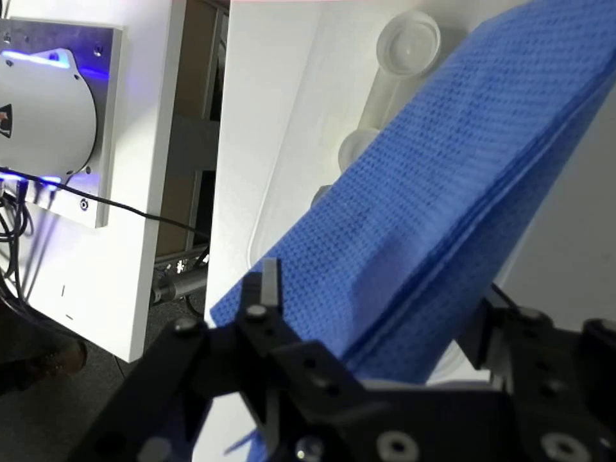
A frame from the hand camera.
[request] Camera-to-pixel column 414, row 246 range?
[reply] about 0.149 meters
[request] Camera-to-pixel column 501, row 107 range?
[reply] about 0.155 meters
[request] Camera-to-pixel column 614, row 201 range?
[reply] about 0.217 meters
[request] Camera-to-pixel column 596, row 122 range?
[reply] about 0.216 meters
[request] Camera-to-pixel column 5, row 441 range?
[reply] about 2.290 meters
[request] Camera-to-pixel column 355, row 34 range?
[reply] about 0.257 meters
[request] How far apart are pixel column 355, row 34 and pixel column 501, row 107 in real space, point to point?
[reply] about 0.127 meters
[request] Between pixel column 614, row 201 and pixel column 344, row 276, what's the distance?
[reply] about 0.133 meters
